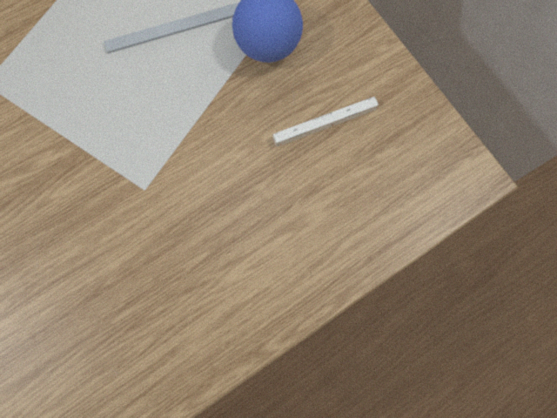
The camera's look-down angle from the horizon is 77°.
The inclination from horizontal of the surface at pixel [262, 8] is 9°.
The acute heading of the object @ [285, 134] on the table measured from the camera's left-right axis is 22°.
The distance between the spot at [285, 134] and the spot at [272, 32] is 103 mm.
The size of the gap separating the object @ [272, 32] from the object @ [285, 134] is 72 mm.
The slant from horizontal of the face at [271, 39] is 53°.
